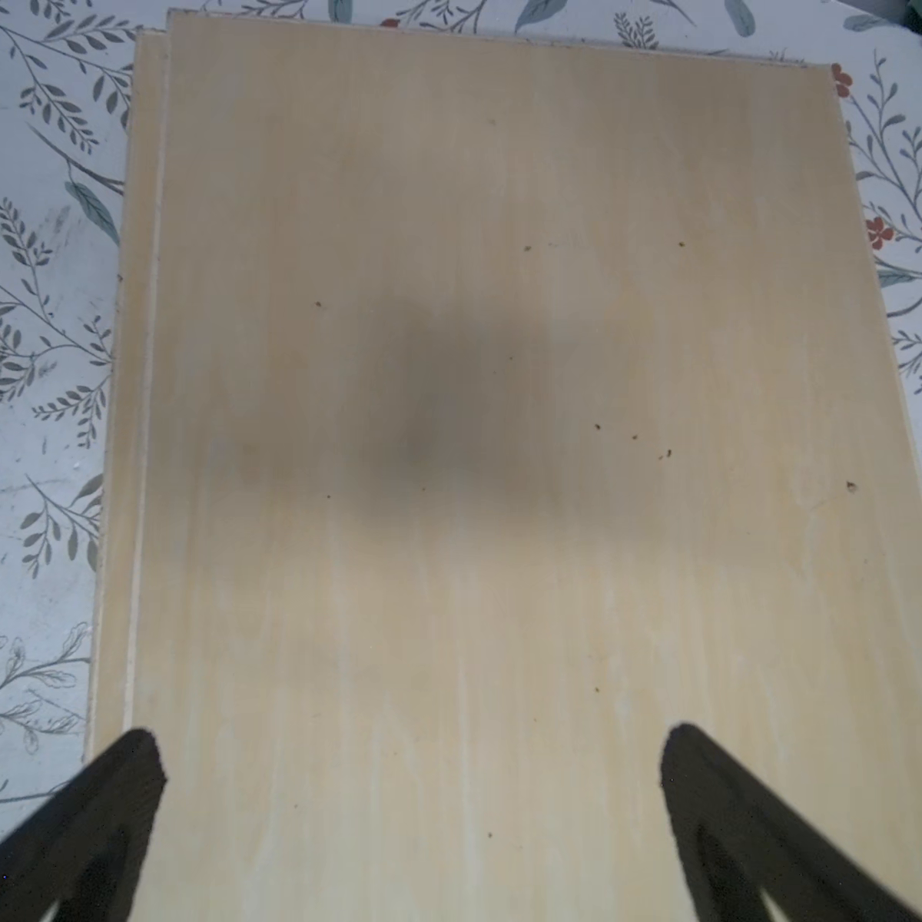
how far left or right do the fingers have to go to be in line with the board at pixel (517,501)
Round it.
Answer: 0.04 metres to the right
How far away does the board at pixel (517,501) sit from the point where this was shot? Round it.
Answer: roughly 0.18 metres
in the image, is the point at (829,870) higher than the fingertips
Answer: no
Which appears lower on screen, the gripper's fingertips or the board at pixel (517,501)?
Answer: the gripper's fingertips
